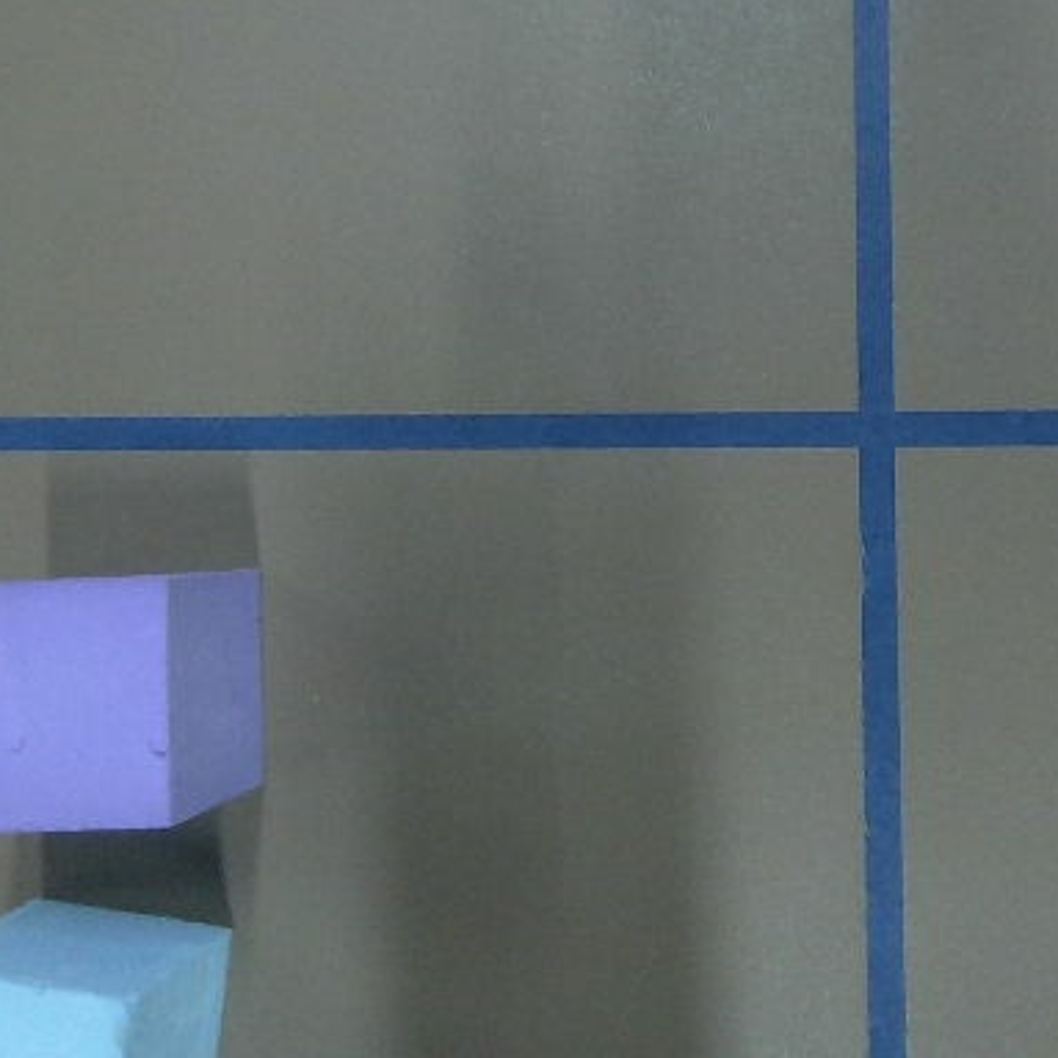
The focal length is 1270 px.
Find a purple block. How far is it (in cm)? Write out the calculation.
Position in the image: (98, 700)
Endpoints: (95, 578), (100, 826)
Size in pixels = sqrt((100 - 95)**2 + (826 - 578)**2) = 248 px
Physical size ~ 6.0 cm
Distance from the camera = focal length * physical size / size in pixels = 1270 * 6.0 / 248 = 30.7 cm
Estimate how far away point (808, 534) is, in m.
0.36
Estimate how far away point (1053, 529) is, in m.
0.35
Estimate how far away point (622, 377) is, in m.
0.37
